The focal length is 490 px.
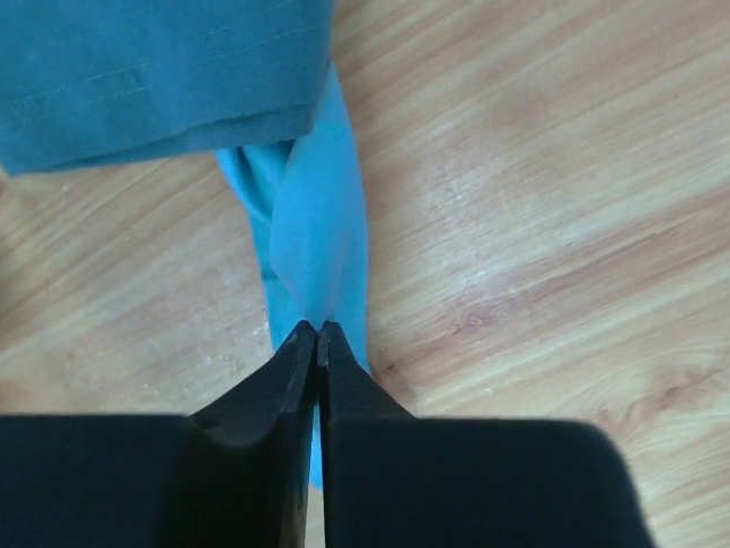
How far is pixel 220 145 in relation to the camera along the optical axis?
0.419 feet

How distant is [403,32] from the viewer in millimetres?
134

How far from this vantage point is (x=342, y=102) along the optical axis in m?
0.135

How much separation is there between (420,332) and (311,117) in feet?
0.253

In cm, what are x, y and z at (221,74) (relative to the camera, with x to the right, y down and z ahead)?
(-3.6, -4.9, 11.9)

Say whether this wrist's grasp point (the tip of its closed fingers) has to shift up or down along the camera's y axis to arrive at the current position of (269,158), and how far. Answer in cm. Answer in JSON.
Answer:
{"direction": "up", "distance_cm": 5.0}

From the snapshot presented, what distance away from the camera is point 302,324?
140mm

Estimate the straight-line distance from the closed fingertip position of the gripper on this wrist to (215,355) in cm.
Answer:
4.2

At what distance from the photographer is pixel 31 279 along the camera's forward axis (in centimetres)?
15.6

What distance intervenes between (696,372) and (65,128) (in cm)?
21.2

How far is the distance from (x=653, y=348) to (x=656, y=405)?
0.071 feet

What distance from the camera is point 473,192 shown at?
0.148 meters

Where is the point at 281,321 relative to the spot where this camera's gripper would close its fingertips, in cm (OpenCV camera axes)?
(-1.3, -0.3, 0.7)

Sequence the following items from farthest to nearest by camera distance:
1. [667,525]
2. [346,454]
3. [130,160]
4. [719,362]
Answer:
[667,525] > [719,362] > [130,160] > [346,454]

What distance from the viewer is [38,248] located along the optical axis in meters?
0.153

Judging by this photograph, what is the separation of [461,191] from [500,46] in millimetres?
41

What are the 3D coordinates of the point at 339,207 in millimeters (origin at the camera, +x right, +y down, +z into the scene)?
(-7, -19, 138)

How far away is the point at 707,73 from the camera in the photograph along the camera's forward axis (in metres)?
0.138

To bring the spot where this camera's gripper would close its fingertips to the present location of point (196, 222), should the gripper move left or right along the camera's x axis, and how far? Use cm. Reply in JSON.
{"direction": "left", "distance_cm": 3.9}

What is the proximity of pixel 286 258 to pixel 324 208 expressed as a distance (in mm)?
18

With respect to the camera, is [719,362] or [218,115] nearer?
[218,115]

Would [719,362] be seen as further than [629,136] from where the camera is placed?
Yes

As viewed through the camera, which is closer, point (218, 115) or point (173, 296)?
point (218, 115)

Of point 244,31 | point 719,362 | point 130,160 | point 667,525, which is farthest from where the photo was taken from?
point 667,525

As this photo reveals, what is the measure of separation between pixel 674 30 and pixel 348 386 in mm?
129

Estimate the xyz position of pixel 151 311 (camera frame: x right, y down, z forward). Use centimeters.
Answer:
(-7.2, 1.2, 16.0)

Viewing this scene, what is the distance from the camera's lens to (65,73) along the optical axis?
0.131 m
